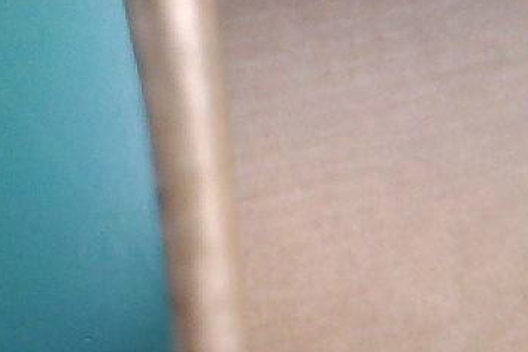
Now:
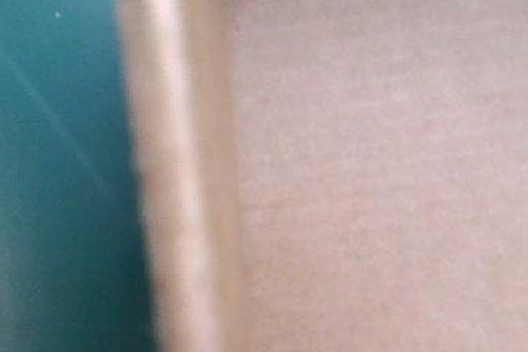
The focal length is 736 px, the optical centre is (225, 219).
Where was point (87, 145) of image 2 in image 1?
[139, 266]
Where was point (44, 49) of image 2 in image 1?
[120, 217]
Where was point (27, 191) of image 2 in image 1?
[105, 290]
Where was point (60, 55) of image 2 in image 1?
[128, 220]
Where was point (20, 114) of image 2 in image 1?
[104, 249]
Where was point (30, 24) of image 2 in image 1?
[114, 205]
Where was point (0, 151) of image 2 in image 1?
[92, 268]
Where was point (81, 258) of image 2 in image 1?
[132, 328]
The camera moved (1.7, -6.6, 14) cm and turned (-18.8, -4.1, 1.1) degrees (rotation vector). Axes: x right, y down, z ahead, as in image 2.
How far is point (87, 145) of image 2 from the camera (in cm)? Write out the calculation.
In image 1: (139, 266)
Lens distortion: small
With the camera's turn undone = (139, 266) rotated by (18.8, 4.1, -1.1) degrees = (189, 21)
Shift in y = 21 - 145 = -124 px
Pixels from centre = 21 - 219 = -198 px
Depth = (focal length * move down - pixels from centre * move ahead) / shift = (736 * (-6.6) - (-198) * 14) / (-124) = (-4857.6 - (-2772)) / (-124) = -2085.6 / (-124) = 16.8 cm
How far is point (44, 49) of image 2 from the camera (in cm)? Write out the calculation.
In image 1: (120, 217)
Lens distortion: small
With the camera's turn undone = (120, 217) rotated by (18.8, 4.1, -1.1) degrees = (167, -31)
Shift in x = 167 - 44 = 123 px
Pixels from centre = 167 - 225 = -58 px
Depth = (focal length * move right - pixels from centre * move ahead) / shift = (736 * 1.7 - (-58) * 14) / 123 = (1251.2 - (-812)) / 123 = 2063.2 / 123 = 16.8 cm
